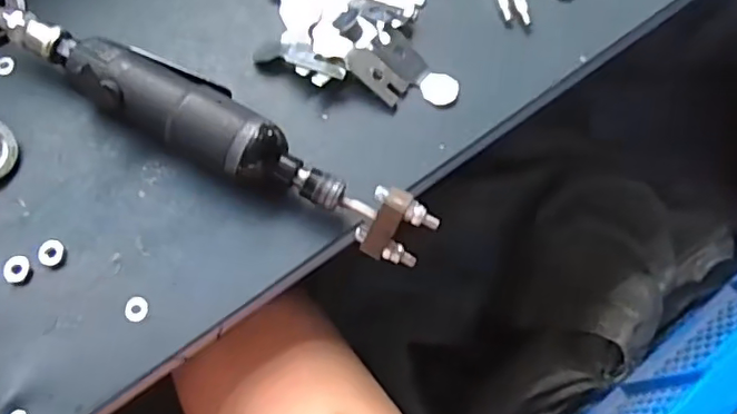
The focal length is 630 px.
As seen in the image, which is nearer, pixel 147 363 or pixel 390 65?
pixel 147 363

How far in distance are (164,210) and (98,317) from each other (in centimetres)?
7.1

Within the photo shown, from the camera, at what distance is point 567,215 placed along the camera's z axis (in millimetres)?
711

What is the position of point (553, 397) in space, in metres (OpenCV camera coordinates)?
(0.184, 0.194, 0.691)

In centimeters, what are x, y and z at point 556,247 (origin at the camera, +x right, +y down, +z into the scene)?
(19.4, 4.2, 71.3)

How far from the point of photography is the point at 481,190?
2.318ft

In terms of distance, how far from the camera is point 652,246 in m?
0.683

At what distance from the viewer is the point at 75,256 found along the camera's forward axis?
13.55 inches

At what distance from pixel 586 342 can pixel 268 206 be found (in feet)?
1.440

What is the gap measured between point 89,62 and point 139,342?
15.7cm

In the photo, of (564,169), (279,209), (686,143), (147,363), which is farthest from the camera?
(686,143)

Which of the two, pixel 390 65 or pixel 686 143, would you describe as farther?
pixel 686 143

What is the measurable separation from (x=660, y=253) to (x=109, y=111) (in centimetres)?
56.0

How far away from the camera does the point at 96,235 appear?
34.9 cm

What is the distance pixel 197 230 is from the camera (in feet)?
1.171

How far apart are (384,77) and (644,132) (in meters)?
0.803

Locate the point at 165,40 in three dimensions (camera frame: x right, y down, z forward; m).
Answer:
(-0.130, -0.107, 0.389)

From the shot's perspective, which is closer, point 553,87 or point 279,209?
point 279,209

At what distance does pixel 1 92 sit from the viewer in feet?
1.225

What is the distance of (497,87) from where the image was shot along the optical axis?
0.408 m

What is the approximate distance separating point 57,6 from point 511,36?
0.295 m

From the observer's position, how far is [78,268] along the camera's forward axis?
0.342 m

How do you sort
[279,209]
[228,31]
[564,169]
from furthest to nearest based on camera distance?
[564,169] → [228,31] → [279,209]
